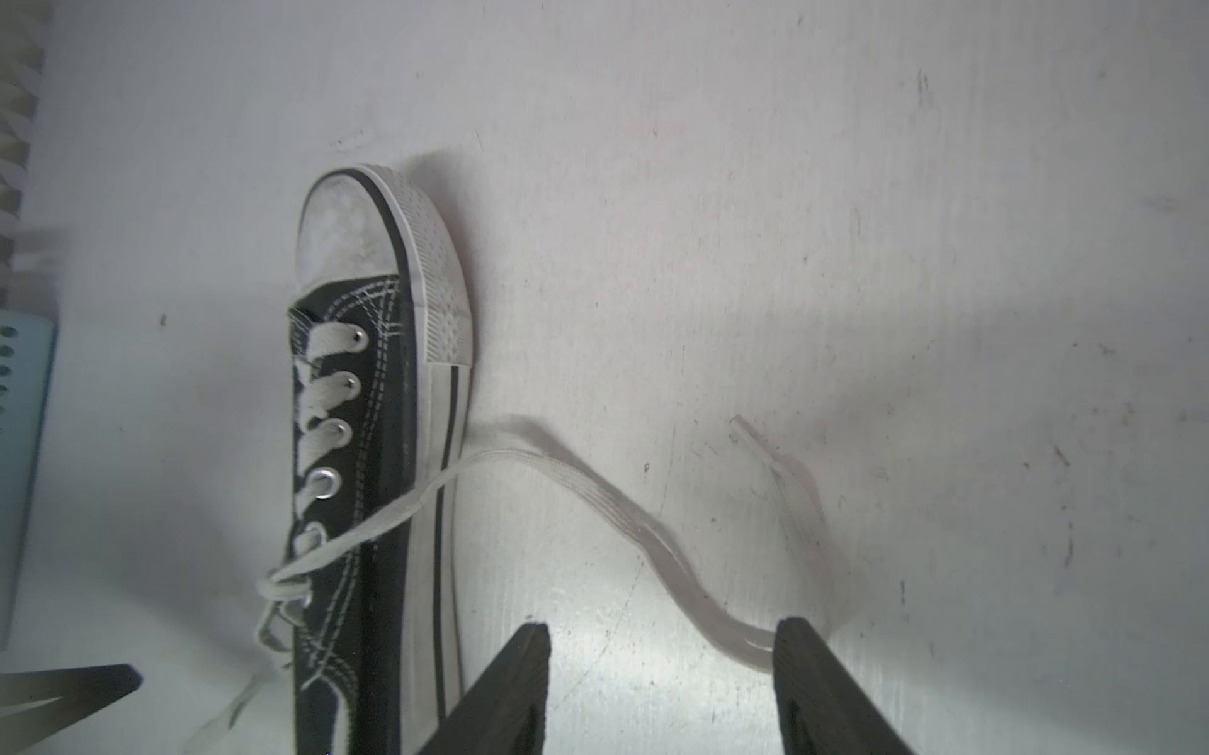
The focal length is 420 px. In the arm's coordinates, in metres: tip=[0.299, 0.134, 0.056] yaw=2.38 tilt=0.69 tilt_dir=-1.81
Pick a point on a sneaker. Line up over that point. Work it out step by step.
Sneaker: pixel (380, 313)
Where the gripper would land: (691, 575)
Error right in the picture ≈ -0.113 m
Error up in the picture ≈ 0.084 m
Picture right, in the arm's axes = (cos(yaw), sin(yaw)) = (cos(2.38), sin(2.38)) = (-0.724, 0.690)
Picture up, in the arm's axes = (-sin(yaw), cos(yaw)) = (-0.690, -0.724)
Move = error right × picture right + error up × picture up = -0.113 × (-0.724, 0.690) + 0.084 × (-0.690, -0.724) = (0.024, -0.139) m
Goal = tip + move = (0.299, 0.134) + (0.024, -0.139) = (0.323, -0.005) m
Length of the move = √(0.024² + (-0.139)²) = 0.141 m
Already lined up (within 0.02 m)? 0.141 ≥ 0.02, so no
